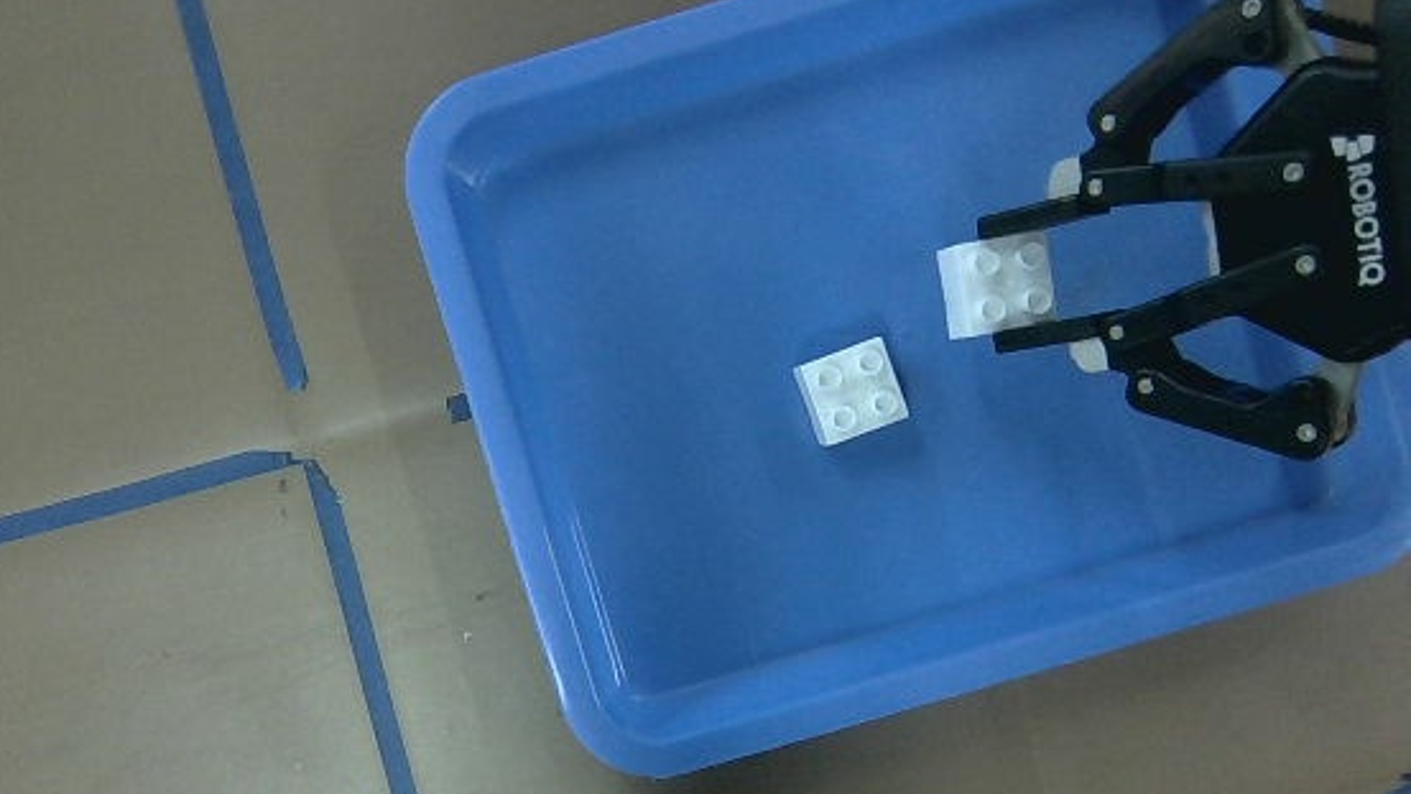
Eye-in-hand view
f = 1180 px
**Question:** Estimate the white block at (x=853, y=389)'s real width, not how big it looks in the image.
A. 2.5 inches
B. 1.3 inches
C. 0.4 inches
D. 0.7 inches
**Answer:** B

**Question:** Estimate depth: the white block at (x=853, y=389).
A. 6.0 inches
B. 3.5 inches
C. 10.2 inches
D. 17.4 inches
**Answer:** D

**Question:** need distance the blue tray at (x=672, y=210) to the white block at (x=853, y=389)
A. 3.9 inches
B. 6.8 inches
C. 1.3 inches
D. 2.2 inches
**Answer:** A

